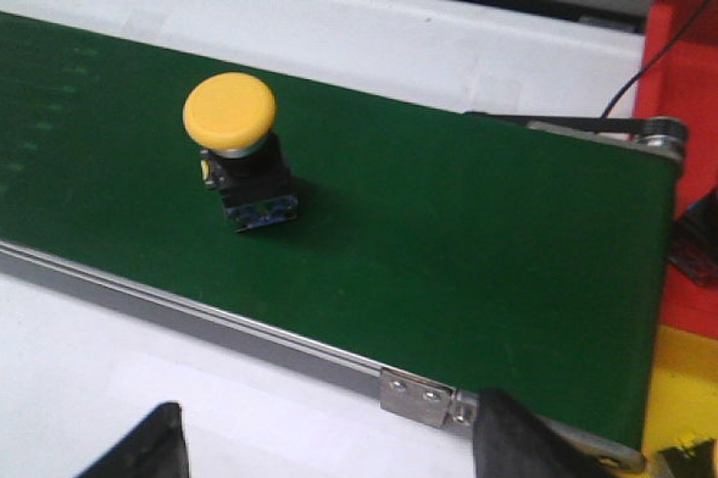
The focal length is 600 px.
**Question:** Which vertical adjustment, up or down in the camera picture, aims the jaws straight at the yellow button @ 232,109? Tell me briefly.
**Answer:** Looks like up.

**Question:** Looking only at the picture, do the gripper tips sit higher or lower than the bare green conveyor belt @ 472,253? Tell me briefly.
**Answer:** The gripper tips are lower in the picture.

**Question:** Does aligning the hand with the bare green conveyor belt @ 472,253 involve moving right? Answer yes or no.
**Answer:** yes

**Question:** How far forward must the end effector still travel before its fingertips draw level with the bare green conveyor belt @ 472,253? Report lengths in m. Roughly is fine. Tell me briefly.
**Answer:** Roughly 0.18 meters ahead of the tips.

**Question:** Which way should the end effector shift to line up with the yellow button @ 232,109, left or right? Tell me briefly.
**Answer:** The answer is left.

